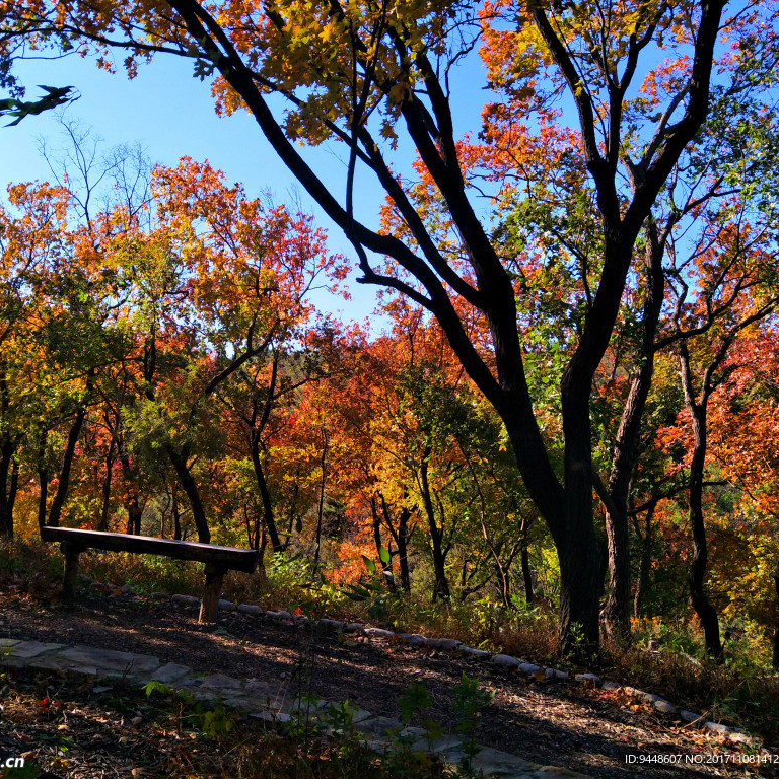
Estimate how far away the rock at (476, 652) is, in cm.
585.2
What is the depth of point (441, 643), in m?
6.016
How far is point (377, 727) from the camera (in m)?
3.781
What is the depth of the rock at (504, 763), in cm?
340.6
